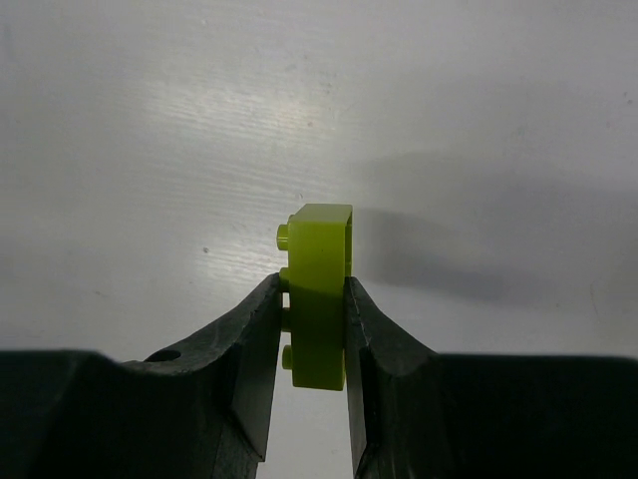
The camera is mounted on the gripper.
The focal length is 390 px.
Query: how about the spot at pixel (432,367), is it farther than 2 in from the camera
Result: no
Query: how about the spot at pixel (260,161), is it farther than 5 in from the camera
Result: yes
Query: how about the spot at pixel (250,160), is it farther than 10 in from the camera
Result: no
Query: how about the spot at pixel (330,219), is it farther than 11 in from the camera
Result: no
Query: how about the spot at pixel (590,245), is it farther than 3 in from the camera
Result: yes
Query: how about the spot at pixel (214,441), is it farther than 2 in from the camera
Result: yes
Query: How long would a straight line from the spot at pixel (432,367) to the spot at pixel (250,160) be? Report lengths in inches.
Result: around 7.3 in
